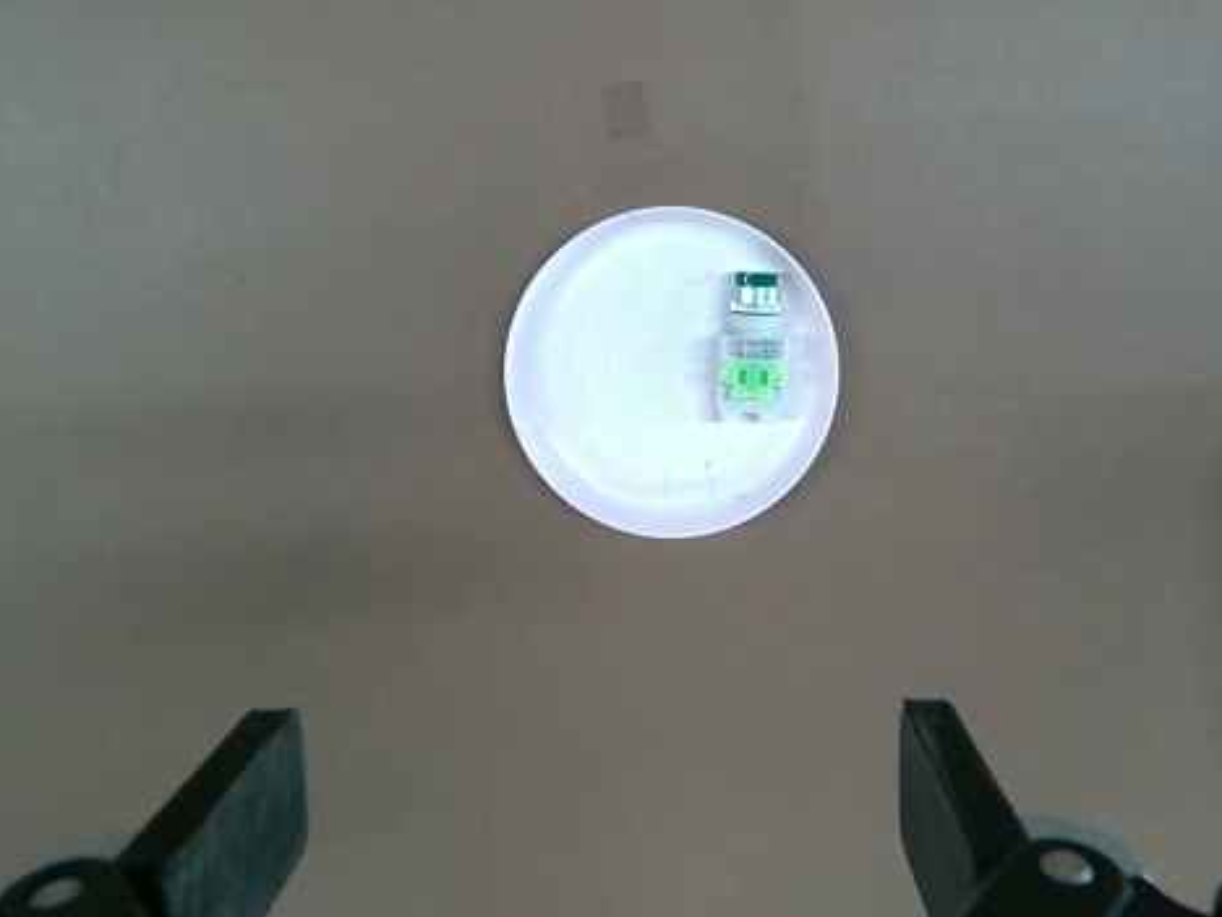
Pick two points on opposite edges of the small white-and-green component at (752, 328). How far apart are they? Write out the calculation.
True size ≈ 8.2 cm
Edges: (752, 273), (752, 419)
Apparent size = 419 − 273 = 146 px
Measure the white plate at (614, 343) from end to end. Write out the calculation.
True size ≈ 18.5 cm
Edges: (505, 372), (836, 372)
Apparent size = 836 − 505 = 331 px
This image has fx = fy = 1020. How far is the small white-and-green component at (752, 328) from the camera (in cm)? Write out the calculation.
Depth = focal length × true size ÷ apparent size = 1020 × 8.2 ÷ 146 = 57.3 cm
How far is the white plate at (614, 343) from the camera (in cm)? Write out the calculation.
Depth = focal length × true size ÷ apparent size = 1020 × 18.5 ÷ 331 = 57.0 cm
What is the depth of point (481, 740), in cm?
60.0
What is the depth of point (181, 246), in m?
0.565
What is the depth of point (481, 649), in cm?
59.4
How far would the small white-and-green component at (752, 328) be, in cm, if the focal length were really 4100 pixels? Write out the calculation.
Depth = focal length × true size ÷ apparent size = 4100 × 8.2 ÷ 146 = 230.3 cm
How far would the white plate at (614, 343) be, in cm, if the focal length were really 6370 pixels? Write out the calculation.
Depth = focal length × true size ÷ apparent size = 6370 × 18.5 ÷ 331 = 356.0 cm
